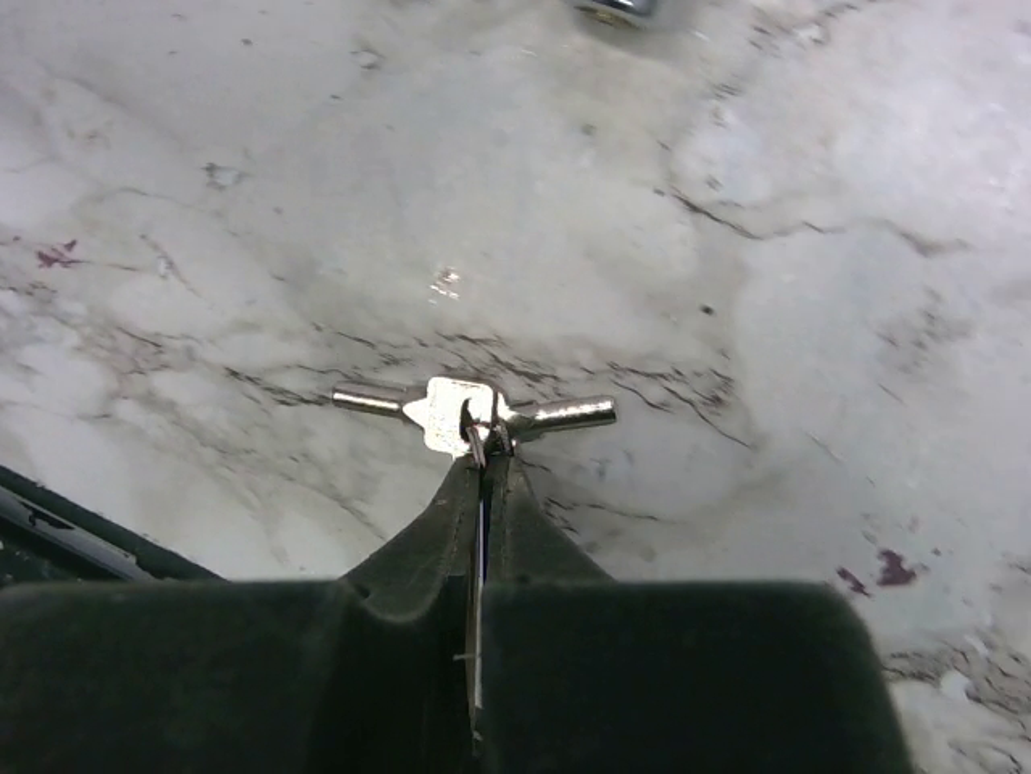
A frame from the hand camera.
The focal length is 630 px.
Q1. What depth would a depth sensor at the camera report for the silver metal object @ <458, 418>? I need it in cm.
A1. 15.0

